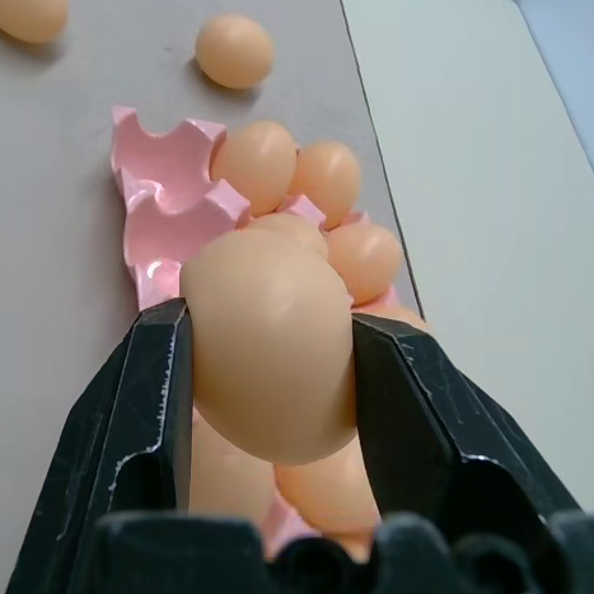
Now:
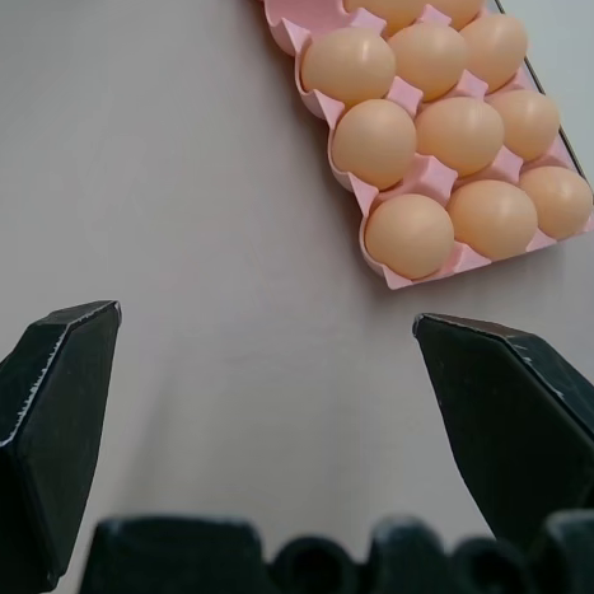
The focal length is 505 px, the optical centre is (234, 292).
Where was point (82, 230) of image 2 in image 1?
out of view
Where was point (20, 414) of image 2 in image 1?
on the gripper
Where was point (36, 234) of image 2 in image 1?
out of view
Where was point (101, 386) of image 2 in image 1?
on the gripper
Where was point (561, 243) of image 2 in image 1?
out of view
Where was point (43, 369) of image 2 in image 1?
on the gripper
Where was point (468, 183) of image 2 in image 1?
hidden
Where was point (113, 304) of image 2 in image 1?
on the gripper
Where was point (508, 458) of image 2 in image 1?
on the gripper
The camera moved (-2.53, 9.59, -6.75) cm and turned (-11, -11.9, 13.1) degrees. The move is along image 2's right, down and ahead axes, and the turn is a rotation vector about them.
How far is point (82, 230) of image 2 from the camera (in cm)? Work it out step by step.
In image 1: out of view, so can't triangulate
Depth by eye ≈ 21.8 cm
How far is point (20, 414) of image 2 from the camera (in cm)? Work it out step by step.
In image 1: it moves with the camera, so can't triangulate
Depth by eye ≈ 6.0 cm
